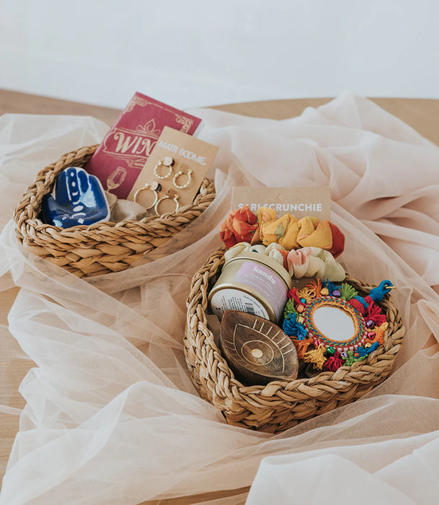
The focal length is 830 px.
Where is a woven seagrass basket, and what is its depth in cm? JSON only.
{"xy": [277, 394], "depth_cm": 69.1}
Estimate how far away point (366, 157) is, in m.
1.001
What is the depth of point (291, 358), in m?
0.729
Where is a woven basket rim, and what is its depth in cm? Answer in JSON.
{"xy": [303, 381], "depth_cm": 70.2}
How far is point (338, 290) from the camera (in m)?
0.811
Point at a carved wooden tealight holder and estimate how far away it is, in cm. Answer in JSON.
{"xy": [256, 349], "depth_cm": 73.2}
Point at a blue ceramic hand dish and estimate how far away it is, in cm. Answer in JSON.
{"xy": [75, 200], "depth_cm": 92.2}
